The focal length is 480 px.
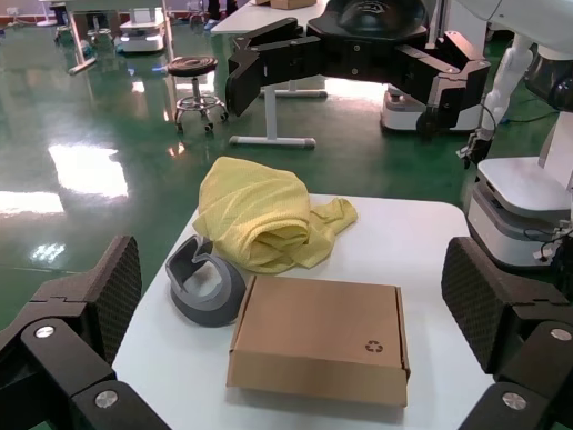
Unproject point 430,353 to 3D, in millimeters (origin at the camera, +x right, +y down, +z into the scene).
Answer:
(216, 210, 732)

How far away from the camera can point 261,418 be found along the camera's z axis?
2.034ft

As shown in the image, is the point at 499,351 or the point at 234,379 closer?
the point at 499,351

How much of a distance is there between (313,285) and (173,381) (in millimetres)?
253

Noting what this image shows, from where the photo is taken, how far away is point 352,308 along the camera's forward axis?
28.25 inches

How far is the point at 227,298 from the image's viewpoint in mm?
733

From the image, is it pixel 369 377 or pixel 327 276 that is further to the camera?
pixel 327 276

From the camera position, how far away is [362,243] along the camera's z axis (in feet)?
3.16

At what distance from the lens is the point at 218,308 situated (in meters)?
0.74

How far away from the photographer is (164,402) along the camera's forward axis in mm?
627

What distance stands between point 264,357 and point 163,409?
149 millimetres

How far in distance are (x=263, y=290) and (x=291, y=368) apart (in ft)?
0.47

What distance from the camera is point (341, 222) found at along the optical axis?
0.99 meters

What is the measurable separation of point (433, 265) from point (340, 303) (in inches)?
11.12

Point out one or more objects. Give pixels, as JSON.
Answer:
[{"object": "yellow cloth", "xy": [270, 217]}, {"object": "grey ring-shaped holder", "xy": [203, 283]}]

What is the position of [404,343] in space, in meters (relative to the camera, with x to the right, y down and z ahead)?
(0.162, 0.178, 0.667)

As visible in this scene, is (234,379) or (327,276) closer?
(234,379)

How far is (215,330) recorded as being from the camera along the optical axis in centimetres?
74.3
